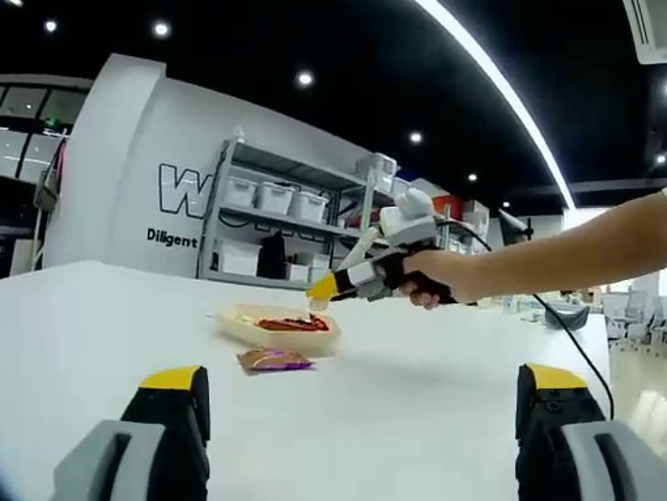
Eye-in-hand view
Question: How far is the surface at (332,186) located from the surface at (366,148)?
Answer: My estimate is 1.06m.

Question: Camera-to-surface at (523,58) range?
Answer: The camera is 1.66m from the surface at (523,58).

Question: What distance is there between the surface at (246,209) and the surface at (434,255)?
Answer: Straight line: 2.04m.

Question: How far does the surface at (246,209) lie from the point of view of this shot?
Answer: Roughly 2.15m.

Question: The surface at (548,68) is how far from the surface at (523,58)?
Answer: About 0.31m apart.

Question: Camera-to-surface at (157,240) range?
Answer: Around 2.25m.

Question: Tell me if the surface at (332,186) is farther away than the surface at (548,68).
Answer: yes

Question: Assess if the surface at (434,255) is at a larger distance from the camera than the surface at (366,148).
Answer: no

